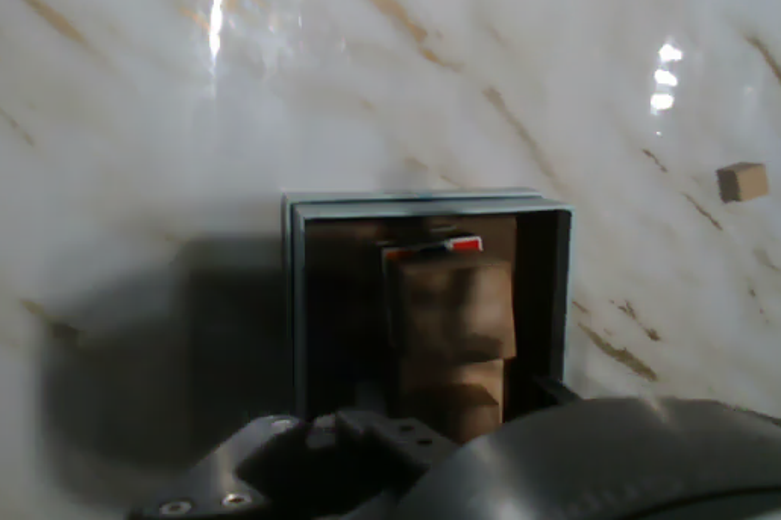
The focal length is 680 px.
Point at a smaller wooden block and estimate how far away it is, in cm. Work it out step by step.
Pixel: (745, 185)
Edge pixels: (740, 163), (746, 198)
Apparent size = sqrt((746 - 740)**2 + (198 - 163)**2) = 36 px
Real size ~ 2.3 cm
Depth = focal length * real size / apparent size = 680 * 2.3 / 36 = 43.4 cm
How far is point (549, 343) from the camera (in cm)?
39.2
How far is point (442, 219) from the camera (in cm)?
37.6
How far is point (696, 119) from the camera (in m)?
0.44
